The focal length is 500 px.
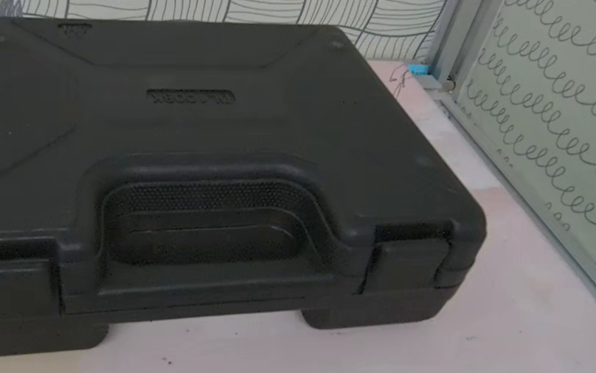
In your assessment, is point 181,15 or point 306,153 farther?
point 181,15

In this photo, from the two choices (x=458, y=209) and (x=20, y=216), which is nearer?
(x=20, y=216)

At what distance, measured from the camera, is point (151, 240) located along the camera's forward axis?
20.1 centimetres

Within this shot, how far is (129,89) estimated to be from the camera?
23.9 cm

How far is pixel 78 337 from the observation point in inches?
7.36

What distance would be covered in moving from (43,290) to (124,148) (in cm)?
6.7

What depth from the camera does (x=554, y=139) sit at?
447mm

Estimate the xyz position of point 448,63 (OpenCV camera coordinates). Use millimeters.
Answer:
(137, -107, 530)

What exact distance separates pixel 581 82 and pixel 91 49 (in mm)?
356

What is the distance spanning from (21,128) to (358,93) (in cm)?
17.3

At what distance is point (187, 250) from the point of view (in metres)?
0.21

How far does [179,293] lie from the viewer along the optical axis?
187 mm

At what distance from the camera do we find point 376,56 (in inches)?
20.67

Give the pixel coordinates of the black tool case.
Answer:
(180, 137)

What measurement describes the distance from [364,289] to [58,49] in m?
0.20

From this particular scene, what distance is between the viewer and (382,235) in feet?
0.69

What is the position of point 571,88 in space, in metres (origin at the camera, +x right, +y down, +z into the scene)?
(0.198, -0.066, 0.434)
